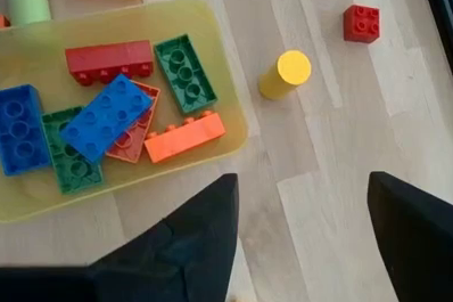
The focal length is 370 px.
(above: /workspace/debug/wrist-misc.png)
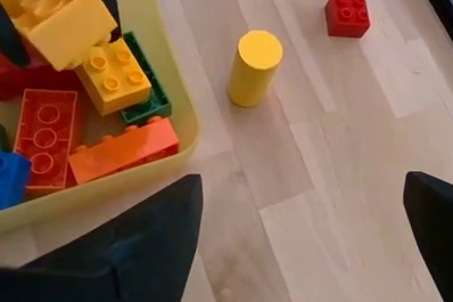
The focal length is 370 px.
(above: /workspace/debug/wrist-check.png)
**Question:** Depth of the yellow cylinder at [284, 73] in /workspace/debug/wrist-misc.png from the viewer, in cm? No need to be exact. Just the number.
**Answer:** 30

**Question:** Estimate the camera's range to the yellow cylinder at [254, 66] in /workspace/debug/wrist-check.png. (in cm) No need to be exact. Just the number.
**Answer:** 23

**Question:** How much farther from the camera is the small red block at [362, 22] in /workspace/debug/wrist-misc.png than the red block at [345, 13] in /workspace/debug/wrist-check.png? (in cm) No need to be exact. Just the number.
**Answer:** 6

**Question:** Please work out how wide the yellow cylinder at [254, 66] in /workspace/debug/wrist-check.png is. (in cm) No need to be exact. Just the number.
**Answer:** 3

